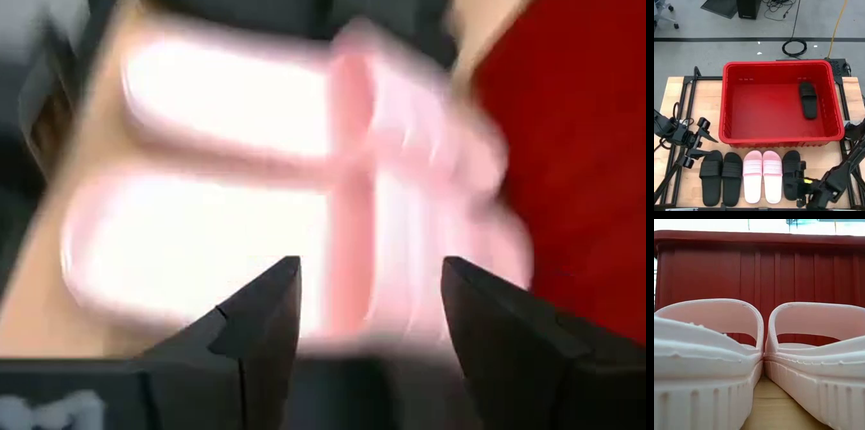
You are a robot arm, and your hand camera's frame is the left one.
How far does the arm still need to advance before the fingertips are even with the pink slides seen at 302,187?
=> 147 mm
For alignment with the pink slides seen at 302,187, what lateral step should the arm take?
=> left by 28 mm
